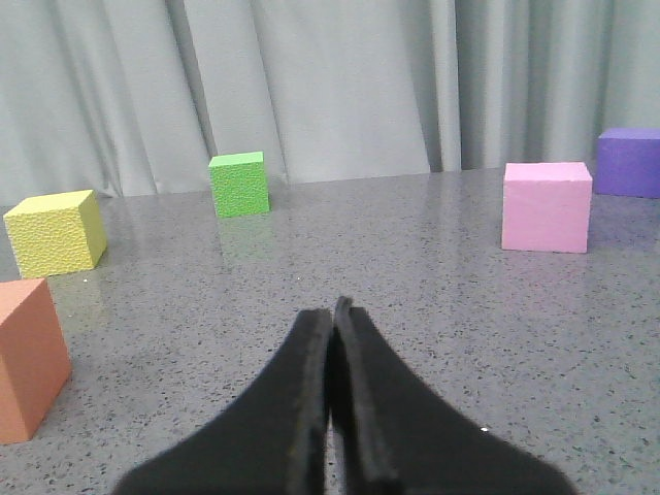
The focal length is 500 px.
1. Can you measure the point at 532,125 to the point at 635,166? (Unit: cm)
They're about 21.7 centimeters apart.
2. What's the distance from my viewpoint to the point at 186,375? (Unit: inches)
Somewhere near 11.4 inches.
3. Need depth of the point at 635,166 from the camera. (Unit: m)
0.509 meters.
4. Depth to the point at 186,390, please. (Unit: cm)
It's roughly 27.8 centimeters from the lens.
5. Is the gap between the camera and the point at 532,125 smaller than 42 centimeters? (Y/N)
N
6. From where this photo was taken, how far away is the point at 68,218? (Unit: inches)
Looks like 17.4 inches.
